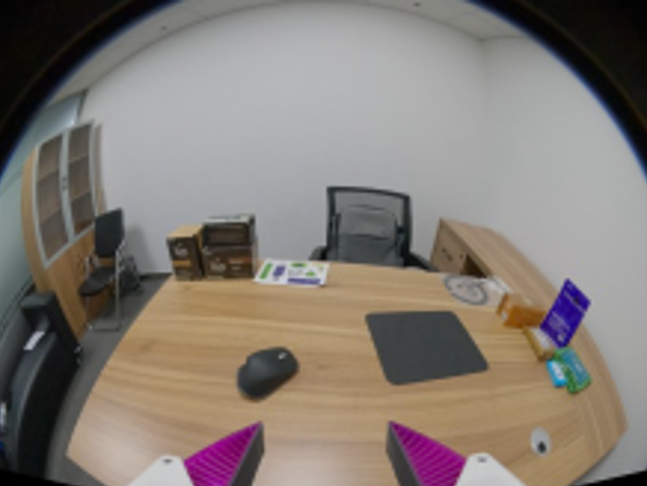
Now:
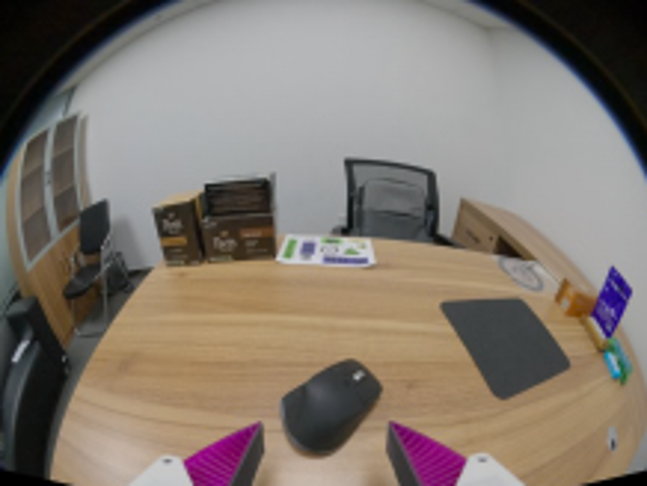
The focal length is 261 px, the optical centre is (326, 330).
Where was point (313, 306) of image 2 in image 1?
[271, 314]
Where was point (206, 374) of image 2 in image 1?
[198, 353]
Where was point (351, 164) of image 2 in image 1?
[333, 191]
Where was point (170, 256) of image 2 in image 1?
[179, 273]
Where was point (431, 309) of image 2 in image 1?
[359, 318]
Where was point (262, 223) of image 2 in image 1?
[244, 254]
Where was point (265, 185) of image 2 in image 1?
[246, 226]
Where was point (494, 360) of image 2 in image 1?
[397, 356]
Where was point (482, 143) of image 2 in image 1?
[468, 163]
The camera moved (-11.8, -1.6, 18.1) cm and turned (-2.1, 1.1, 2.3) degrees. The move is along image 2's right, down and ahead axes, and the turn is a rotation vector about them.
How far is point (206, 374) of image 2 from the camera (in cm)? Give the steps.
Same point in image 1: (198, 353)
Lens distortion: too large to triangulate
Depth ≈ 29.9 cm
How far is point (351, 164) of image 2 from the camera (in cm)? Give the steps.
Same point in image 1: (333, 191)
Lens distortion: too large to triangulate
Depth ≈ 91.2 cm
